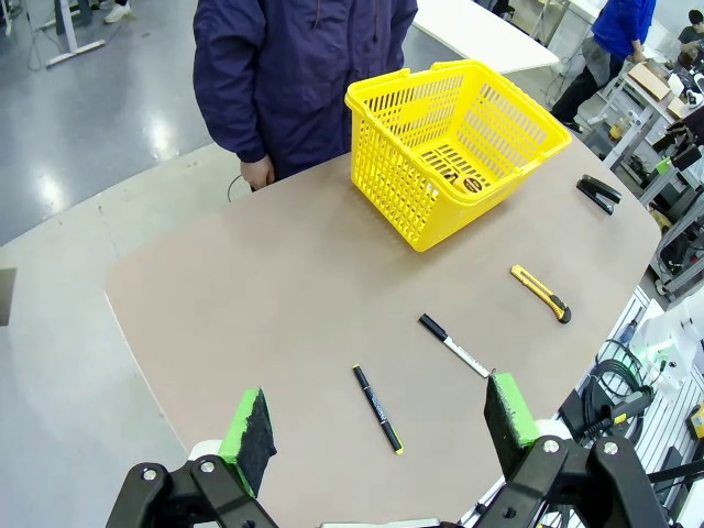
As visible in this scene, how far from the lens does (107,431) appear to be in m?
1.174

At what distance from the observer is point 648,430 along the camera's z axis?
0.744m

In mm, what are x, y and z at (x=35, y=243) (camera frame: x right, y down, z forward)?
(-1507, -188, 1413)

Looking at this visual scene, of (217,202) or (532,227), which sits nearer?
(532,227)

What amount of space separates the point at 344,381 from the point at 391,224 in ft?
0.932

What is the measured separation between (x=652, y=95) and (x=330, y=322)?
6.605ft

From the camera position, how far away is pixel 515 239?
2.376 feet

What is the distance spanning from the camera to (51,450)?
107.3 centimetres

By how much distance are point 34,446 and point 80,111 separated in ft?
6.123

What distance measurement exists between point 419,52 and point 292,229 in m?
2.331

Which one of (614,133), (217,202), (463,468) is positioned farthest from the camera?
(614,133)

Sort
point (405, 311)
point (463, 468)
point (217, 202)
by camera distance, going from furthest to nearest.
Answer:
point (217, 202) → point (405, 311) → point (463, 468)

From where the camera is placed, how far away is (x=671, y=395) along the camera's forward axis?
79.2 centimetres

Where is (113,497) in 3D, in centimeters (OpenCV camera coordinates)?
(-86.7, 75.7, 107.3)

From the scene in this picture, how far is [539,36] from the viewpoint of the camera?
267.8 cm

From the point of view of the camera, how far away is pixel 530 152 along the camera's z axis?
0.695m

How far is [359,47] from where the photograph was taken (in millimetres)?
693

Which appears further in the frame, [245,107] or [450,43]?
[450,43]

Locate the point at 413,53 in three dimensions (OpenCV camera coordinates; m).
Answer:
(0.367, -1.561, 2.367)

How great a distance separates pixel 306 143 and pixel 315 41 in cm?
23.0

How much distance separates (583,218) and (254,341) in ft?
2.473

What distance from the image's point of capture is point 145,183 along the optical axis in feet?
5.519

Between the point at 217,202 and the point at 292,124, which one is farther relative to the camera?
the point at 217,202
